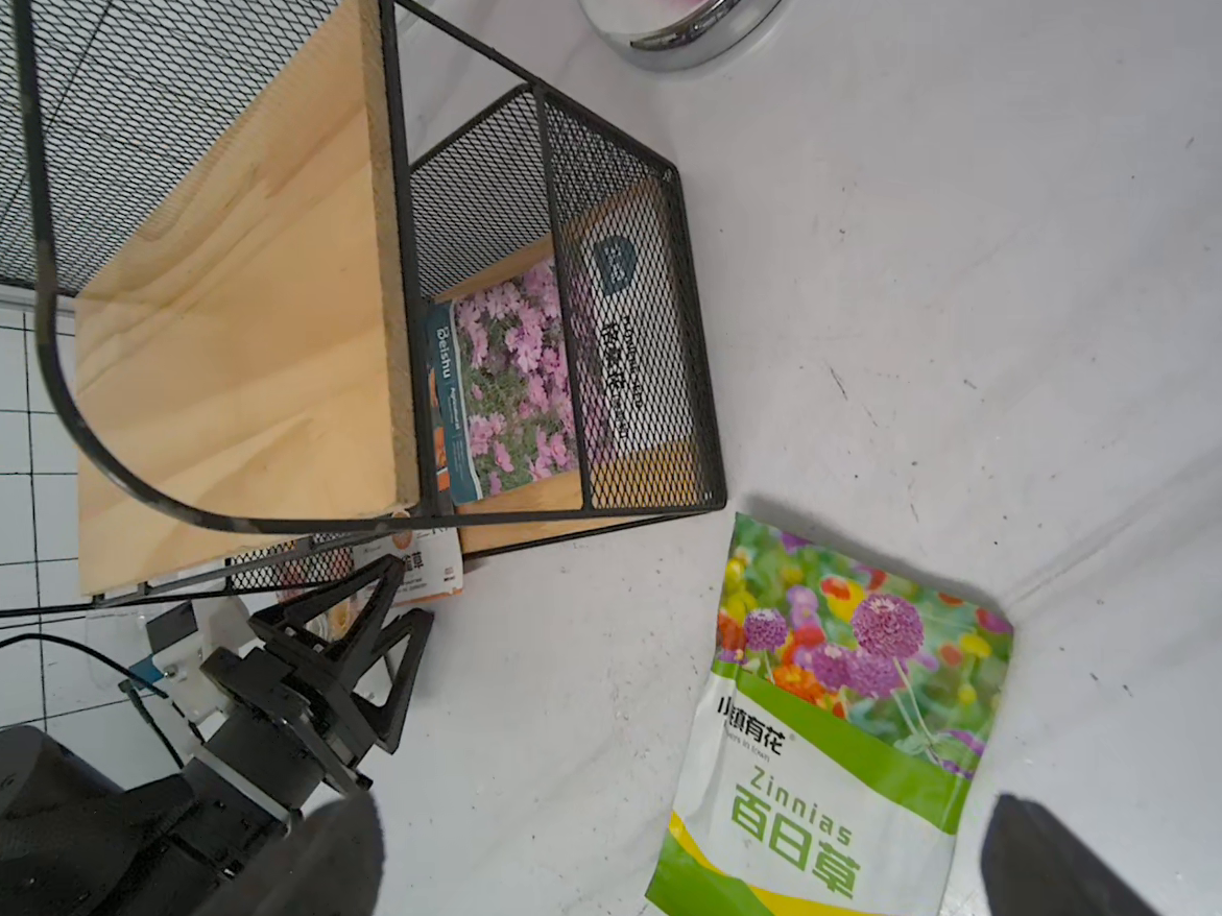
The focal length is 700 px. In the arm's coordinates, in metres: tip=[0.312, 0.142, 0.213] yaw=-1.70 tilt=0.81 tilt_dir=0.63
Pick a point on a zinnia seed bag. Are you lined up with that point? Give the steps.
Zinnia seed bag: pixel (842, 720)
Where the gripper would land if lowered straight down: (1007, 637)
Offset right in the image ≈ -0.063 m
Offset up in the image ≈ -0.037 m
Image right, in the arm's axes = (cos(yaw), sin(yaw)) = (cos(-1.70), sin(-1.70)) = (-0.129, -0.992)
Image up, in the arm's axes = (-sin(yaw), cos(yaw)) = (0.992, -0.129)
Move = offset right · image right + offset up · image up = -0.063 · (-0.129, -0.992) + (-0.037) · (0.992, -0.129) = (-0.029, 0.067) m
Goal = tip + move = (0.312, 0.142) + (-0.029, 0.067) = (0.283, 0.209) m
Distance to move = √((-0.029)² + 0.067²) = 0.073 m
Lined up (within 0.02 m)? 0.073 ≥ 0.02, so no
